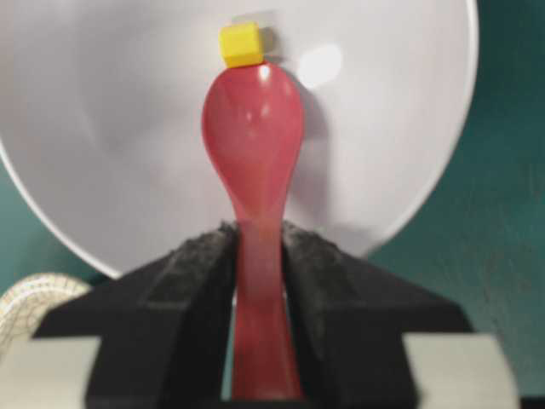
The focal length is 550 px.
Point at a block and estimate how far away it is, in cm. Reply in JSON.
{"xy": [241, 45], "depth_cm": 19.9}
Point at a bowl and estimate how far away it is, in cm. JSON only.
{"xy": [111, 127], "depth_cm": 20.9}
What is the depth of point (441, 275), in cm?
23.1
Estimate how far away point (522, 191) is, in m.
0.222
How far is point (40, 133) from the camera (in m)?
0.190
